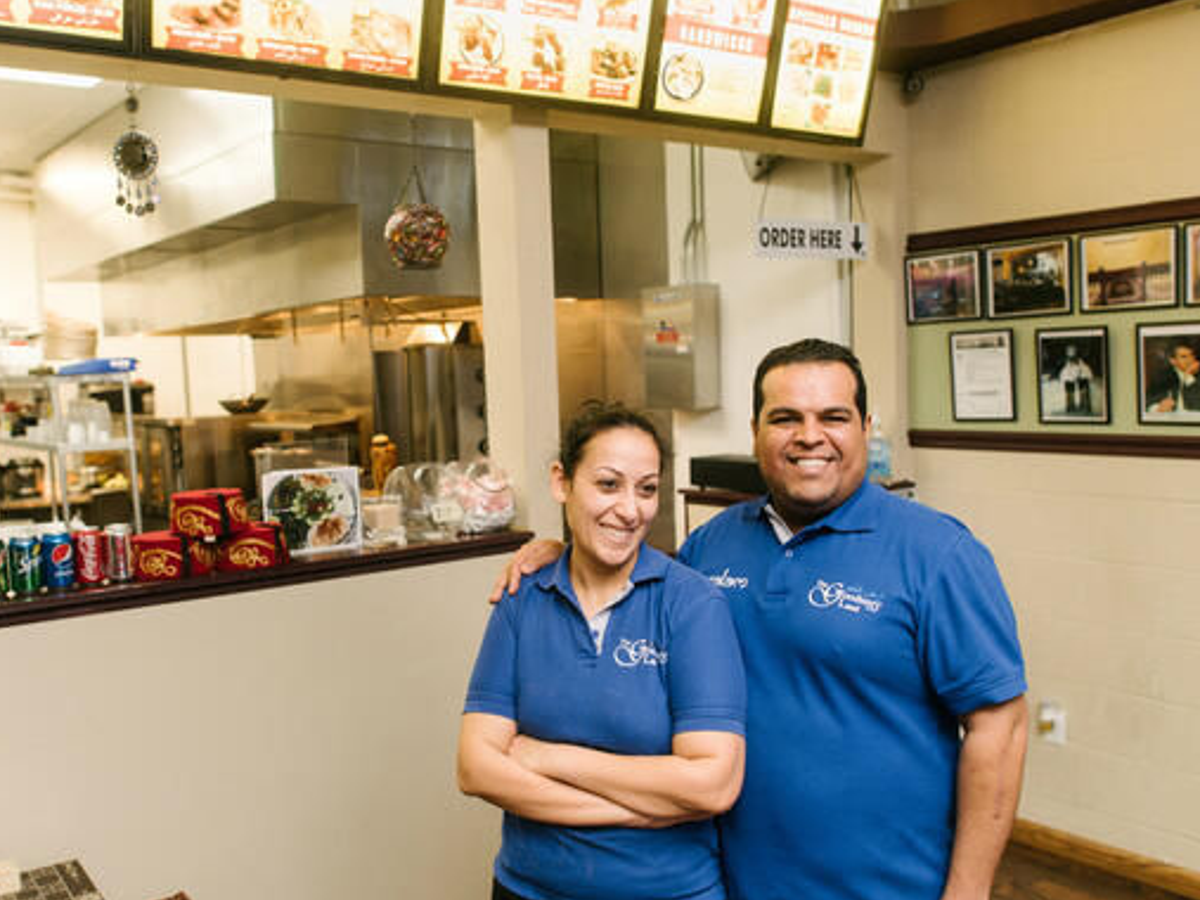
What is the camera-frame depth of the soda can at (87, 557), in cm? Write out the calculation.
Edges: (87, 526), (92, 587)
Real span parallel to the image plane ~ 14.7 cm
Span in the image = sqrt((92 - 87)**2 + (587 - 526)**2) = 61 px
Focal length ~ 1120 px
Distance = focal length * real span / span in the image = 1120 * 14.7 / 61 = 269.9 cm
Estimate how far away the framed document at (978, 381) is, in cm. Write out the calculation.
Edges: (982, 330), (982, 422)
Real span parallel to the image plane ~ 33.7 cm
Span in the image = 422 - 330 = 92 px
Distance = focal length * real span / span in the image = 1120 * 33.7 / 92 = 410.3 cm
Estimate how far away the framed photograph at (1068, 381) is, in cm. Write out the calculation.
Edges: (1072, 328), (1072, 424)
Real span parallel to the image plane ~ 32.9 cm
Span in the image = 424 - 328 = 96 px
Distance = focal length * real span / span in the image = 1120 * 32.9 / 96 = 383.8 cm
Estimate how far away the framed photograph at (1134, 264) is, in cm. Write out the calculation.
Edges: (1079, 269), (1177, 269)
Real span parallel to the image plane ~ 32.0 cm
Span in the image = 1177 - 1079 = 98 px
Distance = focal length * real span / span in the image = 1120 * 32.0 / 98 = 365.7 cm
